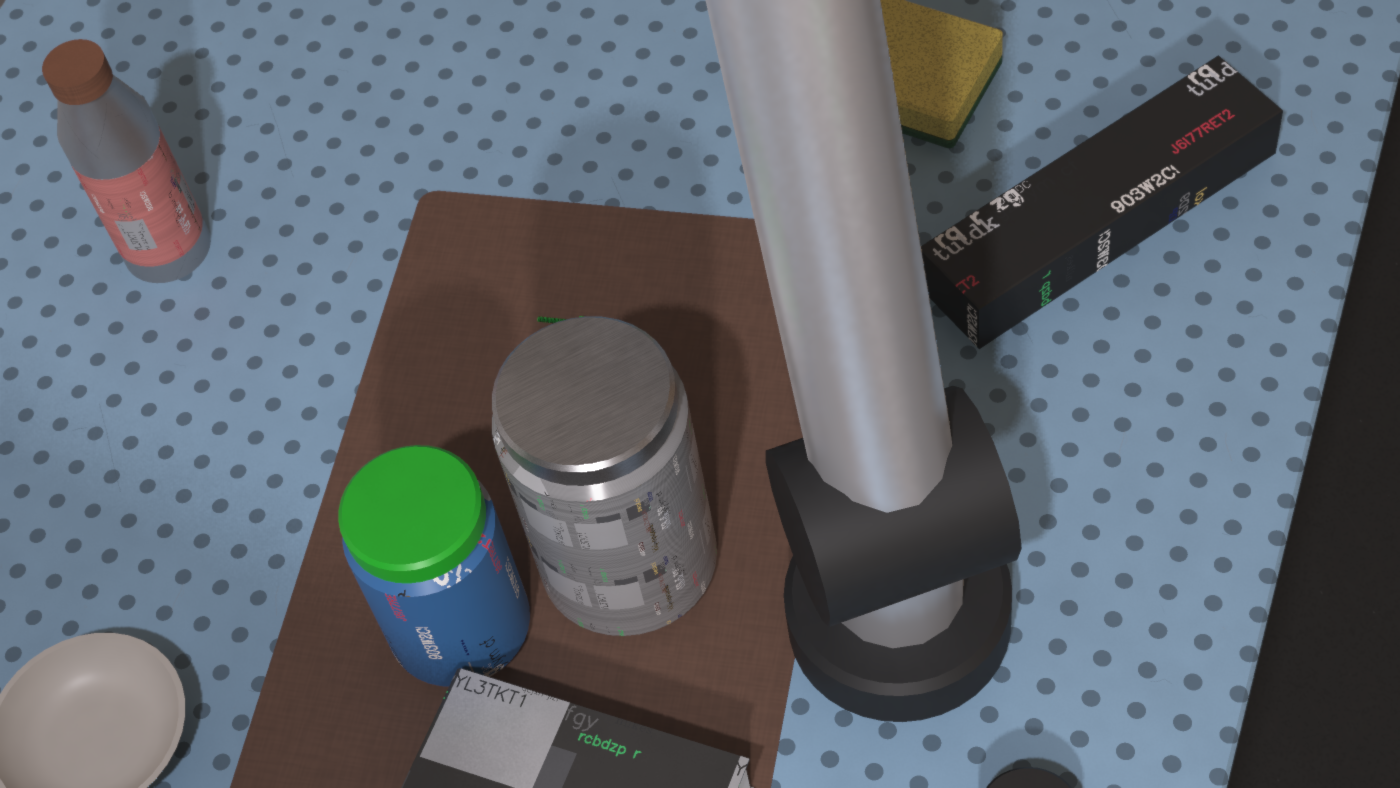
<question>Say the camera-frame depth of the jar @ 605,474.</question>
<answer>Roughly 906mm.</answer>
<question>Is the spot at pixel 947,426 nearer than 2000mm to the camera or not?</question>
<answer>Yes.</answer>
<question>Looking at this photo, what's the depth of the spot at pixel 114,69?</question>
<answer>Roughly 1252mm.</answer>
